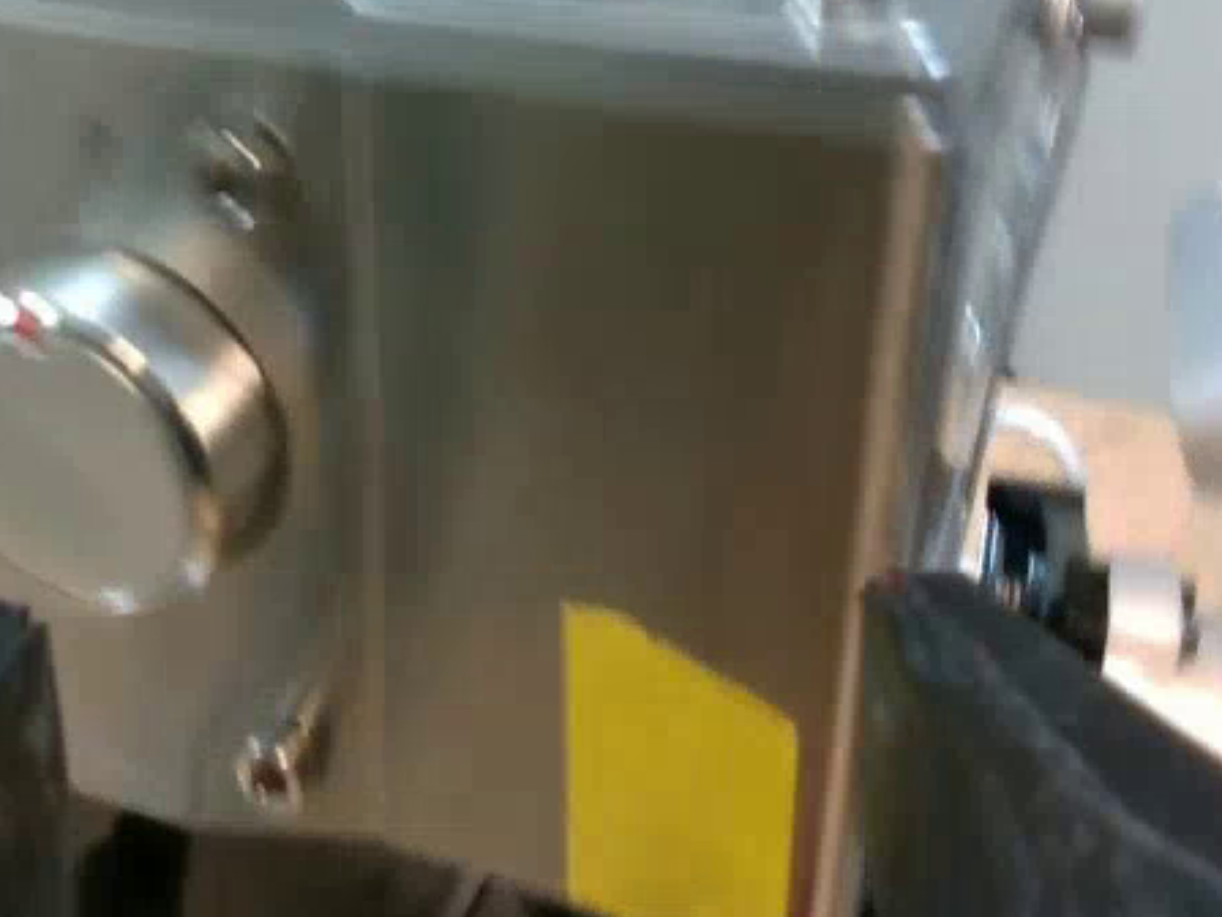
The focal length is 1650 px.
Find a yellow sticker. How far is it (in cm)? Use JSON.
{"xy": [680, 770], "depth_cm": 17.7}
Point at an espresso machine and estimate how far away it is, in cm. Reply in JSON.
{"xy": [658, 367], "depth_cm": 16.0}
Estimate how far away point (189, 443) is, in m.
0.169
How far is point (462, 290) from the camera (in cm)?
16.5
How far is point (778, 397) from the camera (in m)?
0.156
